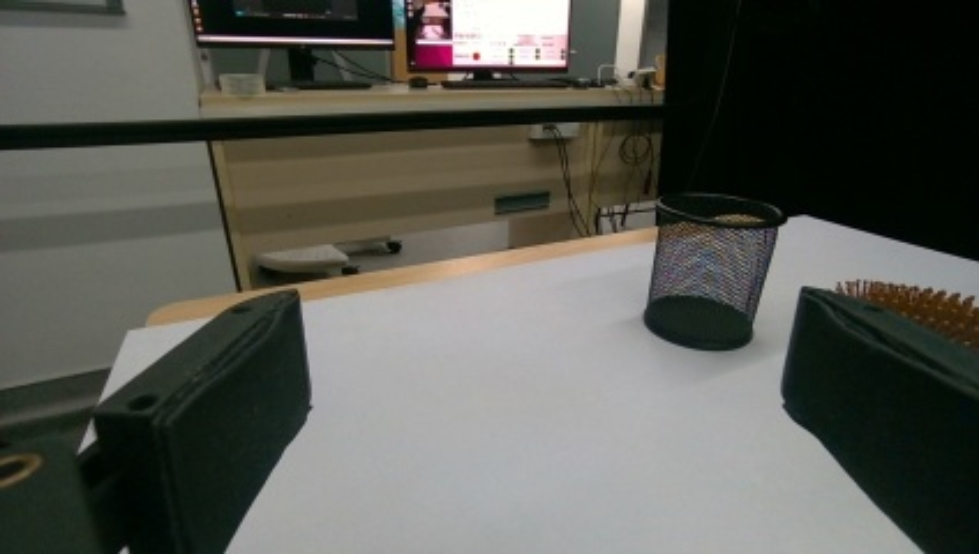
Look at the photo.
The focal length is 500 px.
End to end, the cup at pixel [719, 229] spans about 12.7 centimeters.
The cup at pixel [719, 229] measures 7.6 centimeters across.
